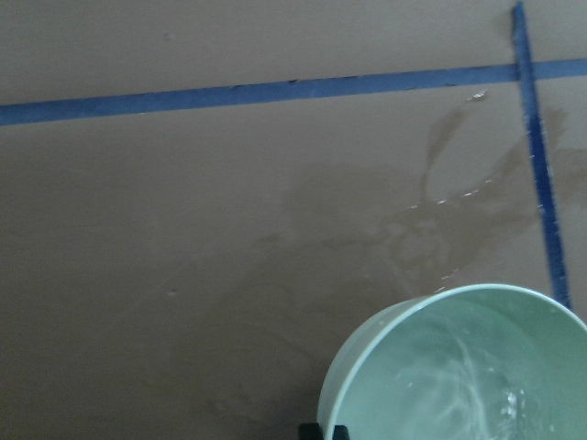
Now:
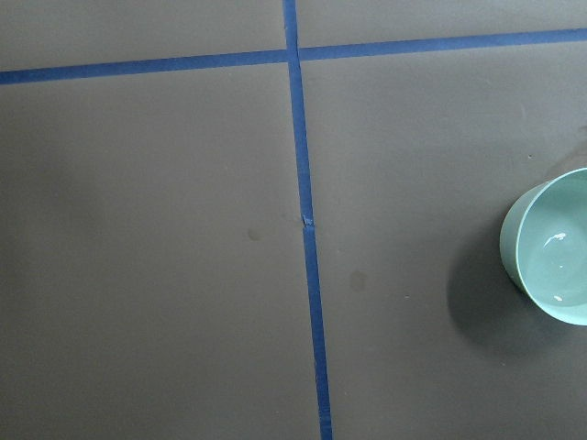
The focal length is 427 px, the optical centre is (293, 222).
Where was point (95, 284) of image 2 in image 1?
out of view
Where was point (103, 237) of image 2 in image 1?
out of view
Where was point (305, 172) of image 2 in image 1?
out of view
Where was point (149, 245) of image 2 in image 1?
out of view
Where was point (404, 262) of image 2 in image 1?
out of view
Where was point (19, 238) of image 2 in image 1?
out of view
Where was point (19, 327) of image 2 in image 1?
out of view
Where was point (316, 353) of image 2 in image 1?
out of view
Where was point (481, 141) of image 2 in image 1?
[79, 274]
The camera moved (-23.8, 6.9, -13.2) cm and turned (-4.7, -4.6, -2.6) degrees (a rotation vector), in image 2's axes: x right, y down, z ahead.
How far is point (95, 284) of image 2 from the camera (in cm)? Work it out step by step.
Same point in image 1: out of view, so can't triangulate
Depth ≈ 33.4 cm
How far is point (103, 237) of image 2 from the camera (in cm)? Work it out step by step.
Same point in image 1: out of view, so can't triangulate
Depth ≈ 33.3 cm
